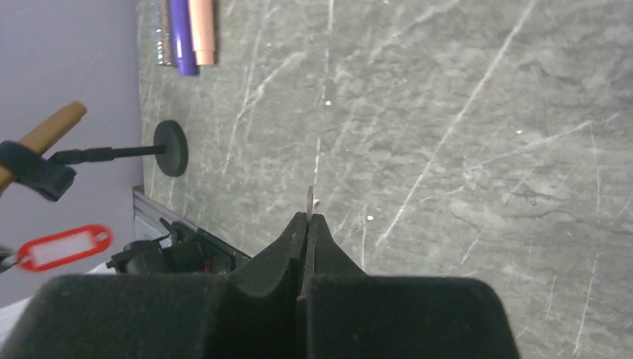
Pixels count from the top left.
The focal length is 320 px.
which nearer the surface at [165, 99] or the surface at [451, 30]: The surface at [451, 30].
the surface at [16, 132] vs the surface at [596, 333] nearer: The surface at [596, 333].
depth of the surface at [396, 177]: 34.4 centimetres.
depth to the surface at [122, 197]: 76.8 centimetres.
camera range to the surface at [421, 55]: 31.0 centimetres.
